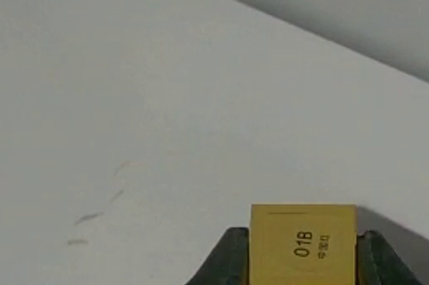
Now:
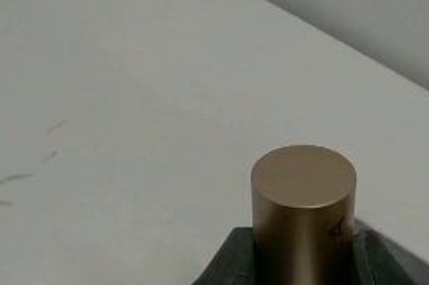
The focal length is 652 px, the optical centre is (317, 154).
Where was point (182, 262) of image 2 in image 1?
hidden
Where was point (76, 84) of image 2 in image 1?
[136, 126]
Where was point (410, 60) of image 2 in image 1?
out of view
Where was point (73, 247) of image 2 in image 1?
[145, 277]
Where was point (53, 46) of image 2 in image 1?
[112, 94]
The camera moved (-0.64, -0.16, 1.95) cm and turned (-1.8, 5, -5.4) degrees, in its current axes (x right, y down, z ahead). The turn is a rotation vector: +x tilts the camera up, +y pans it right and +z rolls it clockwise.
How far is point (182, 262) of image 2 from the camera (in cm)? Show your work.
In image 1: hidden, so can't triangulate
Depth by eye ≈ 32.6 cm
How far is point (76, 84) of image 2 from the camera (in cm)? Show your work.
In image 1: (136, 126)
Lens distortion: small
With the camera's turn undone = (136, 126) rotated by (1.8, -5, 5.4) degrees = (77, 84)
Shift in x = 77 - 76 = 1 px, too small to triangulate
Depth by eye ≈ 39.4 cm
